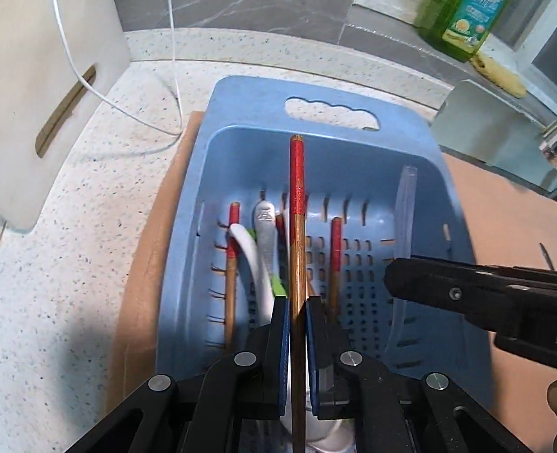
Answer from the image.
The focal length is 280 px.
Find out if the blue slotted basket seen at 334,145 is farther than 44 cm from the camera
no
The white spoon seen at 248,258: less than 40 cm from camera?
yes
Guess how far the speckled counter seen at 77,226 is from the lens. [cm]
20.0 cm.
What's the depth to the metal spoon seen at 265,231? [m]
The metal spoon seen at 265,231 sits about 0.209 m away.
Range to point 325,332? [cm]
Close to 9.2 cm.
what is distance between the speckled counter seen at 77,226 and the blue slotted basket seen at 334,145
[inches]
Best guess: 8.9 in.
